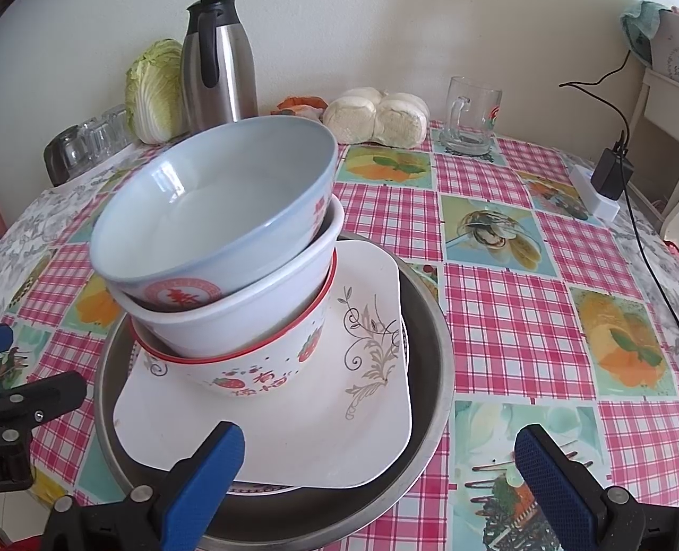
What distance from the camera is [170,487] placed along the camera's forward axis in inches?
2.48

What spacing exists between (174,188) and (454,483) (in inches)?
8.90

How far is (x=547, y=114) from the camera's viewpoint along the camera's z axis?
0.53m

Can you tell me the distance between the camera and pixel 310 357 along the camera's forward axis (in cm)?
19.6

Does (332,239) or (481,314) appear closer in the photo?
(332,239)

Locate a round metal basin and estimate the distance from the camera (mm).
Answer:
(423, 412), 153 mm

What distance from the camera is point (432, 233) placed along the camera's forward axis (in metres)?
0.31

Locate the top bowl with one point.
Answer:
(212,214)

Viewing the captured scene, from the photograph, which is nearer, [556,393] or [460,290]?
[556,393]

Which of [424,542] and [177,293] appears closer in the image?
[177,293]

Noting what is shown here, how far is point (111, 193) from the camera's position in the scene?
42.5cm

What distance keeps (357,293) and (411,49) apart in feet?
1.85

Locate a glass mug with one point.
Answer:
(469, 114)

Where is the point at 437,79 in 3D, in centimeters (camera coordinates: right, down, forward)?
(17.9, -40.5, 55.2)

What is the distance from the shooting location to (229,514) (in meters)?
0.12

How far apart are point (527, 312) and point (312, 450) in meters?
0.20

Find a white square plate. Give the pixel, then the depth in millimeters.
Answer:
(285, 422), 165 millimeters

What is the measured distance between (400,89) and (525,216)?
16.10 inches

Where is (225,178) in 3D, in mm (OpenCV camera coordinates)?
(-62, -54, 165)

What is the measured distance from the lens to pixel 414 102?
434 mm

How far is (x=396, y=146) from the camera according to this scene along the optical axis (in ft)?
1.50
